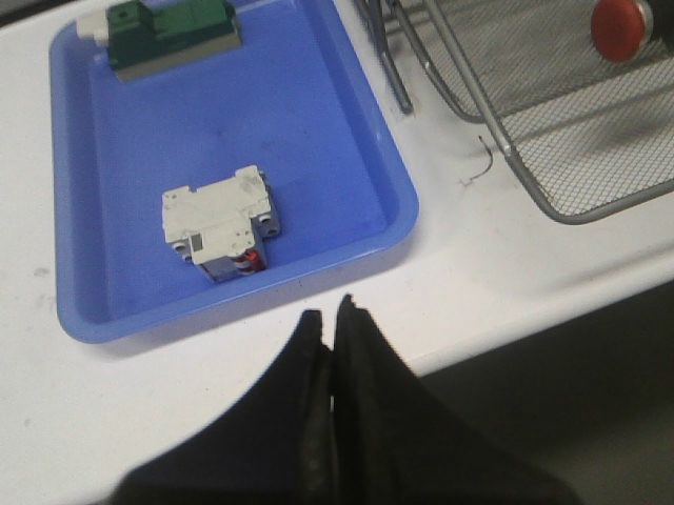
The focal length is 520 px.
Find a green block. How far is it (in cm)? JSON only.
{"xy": [151, 41], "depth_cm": 46.2}
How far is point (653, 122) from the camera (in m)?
0.393
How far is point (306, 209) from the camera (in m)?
0.397
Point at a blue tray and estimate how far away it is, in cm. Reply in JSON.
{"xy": [284, 104], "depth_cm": 45.0}
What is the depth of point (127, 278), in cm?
39.0
